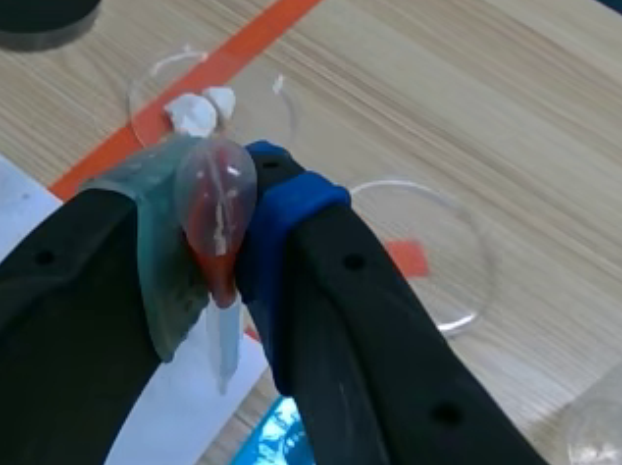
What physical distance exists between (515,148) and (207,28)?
19.6 centimetres

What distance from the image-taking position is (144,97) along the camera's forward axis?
40.7cm

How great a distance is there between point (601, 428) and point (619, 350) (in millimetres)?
67

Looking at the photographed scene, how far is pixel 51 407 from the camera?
0.081 metres

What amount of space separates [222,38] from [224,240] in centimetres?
36.1

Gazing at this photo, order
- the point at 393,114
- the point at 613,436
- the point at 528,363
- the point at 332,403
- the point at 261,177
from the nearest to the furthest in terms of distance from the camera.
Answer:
the point at 332,403
the point at 261,177
the point at 613,436
the point at 528,363
the point at 393,114

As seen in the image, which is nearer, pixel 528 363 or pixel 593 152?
pixel 528 363

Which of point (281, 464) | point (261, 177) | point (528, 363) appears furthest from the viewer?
point (528, 363)

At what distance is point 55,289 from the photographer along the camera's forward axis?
0.081 meters

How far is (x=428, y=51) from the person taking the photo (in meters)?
0.482

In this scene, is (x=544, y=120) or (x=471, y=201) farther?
(x=544, y=120)

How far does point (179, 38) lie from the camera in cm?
43.7

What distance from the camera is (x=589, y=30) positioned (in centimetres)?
53.4

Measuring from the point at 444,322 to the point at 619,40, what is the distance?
286 mm

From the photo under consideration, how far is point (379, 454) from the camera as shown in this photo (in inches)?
2.62

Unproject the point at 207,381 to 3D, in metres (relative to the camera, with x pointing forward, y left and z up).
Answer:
(0.333, 0.044, -0.063)

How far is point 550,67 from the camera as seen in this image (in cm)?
50.2

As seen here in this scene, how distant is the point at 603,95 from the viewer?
1.638ft

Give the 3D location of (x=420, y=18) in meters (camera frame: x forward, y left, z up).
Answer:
(0.498, -0.072, 0.141)

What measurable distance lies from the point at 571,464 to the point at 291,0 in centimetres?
30.7

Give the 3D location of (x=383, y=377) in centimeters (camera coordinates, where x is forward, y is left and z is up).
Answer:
(7.1, -0.7, -1.3)

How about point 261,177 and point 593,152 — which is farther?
point 593,152

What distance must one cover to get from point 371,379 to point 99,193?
0.160 ft
